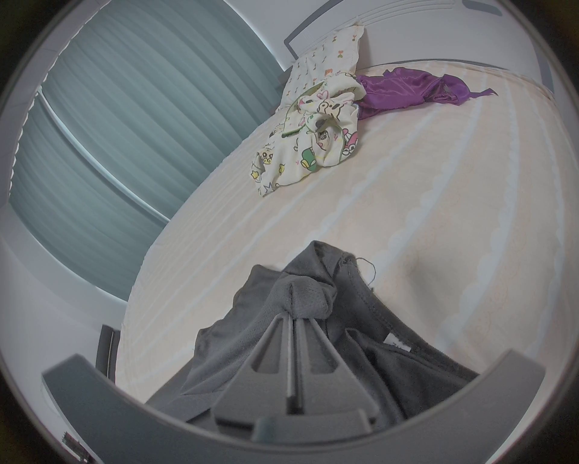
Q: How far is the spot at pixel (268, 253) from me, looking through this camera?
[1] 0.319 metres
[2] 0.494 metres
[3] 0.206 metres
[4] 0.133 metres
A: [3] 0.206 metres
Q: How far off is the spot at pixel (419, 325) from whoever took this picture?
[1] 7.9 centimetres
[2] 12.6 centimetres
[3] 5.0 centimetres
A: [1] 7.9 centimetres
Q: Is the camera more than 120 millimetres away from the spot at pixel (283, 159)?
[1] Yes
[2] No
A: [1] Yes
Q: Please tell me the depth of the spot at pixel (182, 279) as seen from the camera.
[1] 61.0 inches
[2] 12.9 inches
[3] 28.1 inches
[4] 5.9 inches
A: [2] 12.9 inches
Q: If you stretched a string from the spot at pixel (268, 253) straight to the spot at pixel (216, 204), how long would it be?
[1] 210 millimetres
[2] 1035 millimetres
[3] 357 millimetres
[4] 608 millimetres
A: [3] 357 millimetres
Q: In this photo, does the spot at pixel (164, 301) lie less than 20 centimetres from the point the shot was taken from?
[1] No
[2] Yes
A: [1] No
